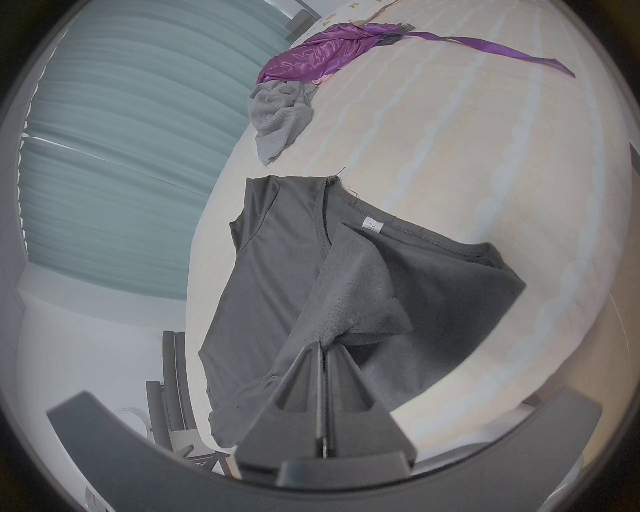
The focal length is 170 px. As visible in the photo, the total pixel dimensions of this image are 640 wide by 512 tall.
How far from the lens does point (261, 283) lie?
9.99 inches

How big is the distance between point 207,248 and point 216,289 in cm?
32.3

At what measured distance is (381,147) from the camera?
0.537ft

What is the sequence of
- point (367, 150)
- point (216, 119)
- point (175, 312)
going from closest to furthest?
point (367, 150) < point (216, 119) < point (175, 312)

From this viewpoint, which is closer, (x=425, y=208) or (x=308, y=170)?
(x=425, y=208)

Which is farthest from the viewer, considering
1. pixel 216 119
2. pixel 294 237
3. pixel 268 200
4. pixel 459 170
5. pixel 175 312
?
pixel 175 312

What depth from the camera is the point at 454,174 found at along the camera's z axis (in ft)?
0.359

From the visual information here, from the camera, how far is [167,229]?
55.47 inches

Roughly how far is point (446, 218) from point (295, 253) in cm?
16.5

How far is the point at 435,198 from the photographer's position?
11.9cm

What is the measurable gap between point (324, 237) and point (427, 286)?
0.113 m

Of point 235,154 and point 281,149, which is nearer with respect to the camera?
point 281,149

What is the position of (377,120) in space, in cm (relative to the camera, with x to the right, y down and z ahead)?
(7.2, -16.8, 17.4)

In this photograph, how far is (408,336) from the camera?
0.105 metres

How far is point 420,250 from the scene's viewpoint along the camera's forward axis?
11.6 cm

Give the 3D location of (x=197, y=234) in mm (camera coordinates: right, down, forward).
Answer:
(-888, -153, 1090)

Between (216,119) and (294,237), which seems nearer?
(294,237)

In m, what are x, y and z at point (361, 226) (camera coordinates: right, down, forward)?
(0.039, -0.027, 0.159)

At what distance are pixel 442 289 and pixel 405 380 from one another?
0.068 metres

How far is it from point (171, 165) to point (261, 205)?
1.528 m

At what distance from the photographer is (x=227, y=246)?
17.08 inches

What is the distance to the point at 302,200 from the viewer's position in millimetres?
216

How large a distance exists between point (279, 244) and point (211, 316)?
35.7 centimetres
